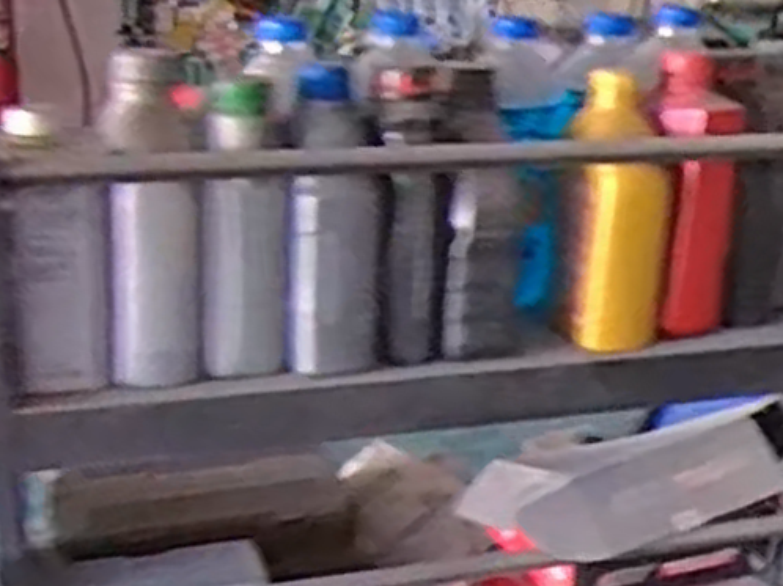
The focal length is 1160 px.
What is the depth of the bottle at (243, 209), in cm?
85.1
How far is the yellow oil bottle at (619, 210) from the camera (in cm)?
94.3
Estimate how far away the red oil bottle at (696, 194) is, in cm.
95.4
